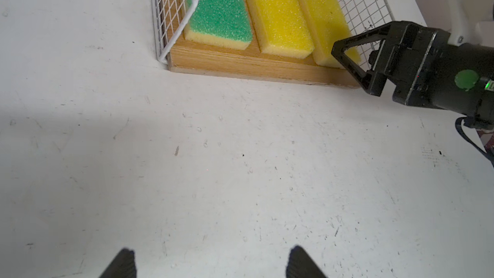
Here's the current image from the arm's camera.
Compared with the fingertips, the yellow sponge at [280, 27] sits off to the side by 0.084 m right.
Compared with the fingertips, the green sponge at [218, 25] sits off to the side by 0.011 m right.
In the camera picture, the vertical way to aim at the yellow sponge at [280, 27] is up.
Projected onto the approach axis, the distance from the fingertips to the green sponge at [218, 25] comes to 0.198 m.
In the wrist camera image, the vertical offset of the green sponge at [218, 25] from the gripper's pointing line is 0.039 m up.
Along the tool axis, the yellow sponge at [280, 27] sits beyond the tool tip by 0.245 m.
